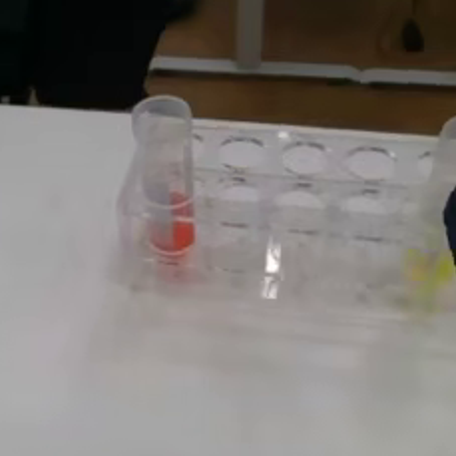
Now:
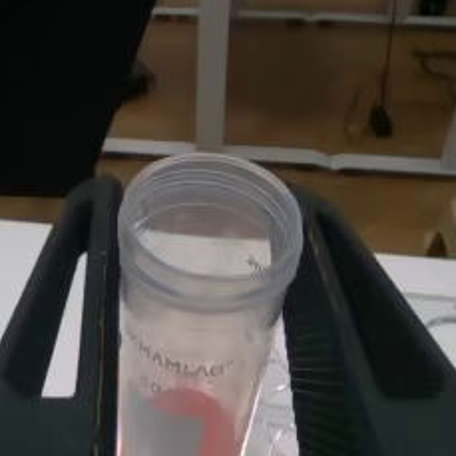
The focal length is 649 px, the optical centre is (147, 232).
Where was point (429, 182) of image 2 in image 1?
[450, 93]
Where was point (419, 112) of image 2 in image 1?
[450, 26]
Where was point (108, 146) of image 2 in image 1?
[155, 64]
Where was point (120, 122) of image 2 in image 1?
[166, 42]
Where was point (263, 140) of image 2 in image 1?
[300, 56]
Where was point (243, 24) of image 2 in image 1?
out of view
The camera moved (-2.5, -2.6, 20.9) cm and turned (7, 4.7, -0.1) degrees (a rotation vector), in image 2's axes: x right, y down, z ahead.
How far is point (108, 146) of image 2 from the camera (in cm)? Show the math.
Same point in image 1: (155, 64)
Lens distortion: small
With the camera's turn undone = (155, 64) rotated by (-7, -4.7, 0.1) degrees = (102, 146)
Shift in x = 102 − 108 = -6 px, too small to triangulate
Depth by eye ≈ 167.2 cm
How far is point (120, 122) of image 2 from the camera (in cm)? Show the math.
Same point in image 1: (166, 42)
Lens distortion: small
With the camera's turn undone = (166, 42) rotated by (-7, -4.7, 0.1) degrees = (113, 125)
Shift in x = 113 − 120 = -7 px, too small to triangulate
Depth by eye ≈ 180.9 cm
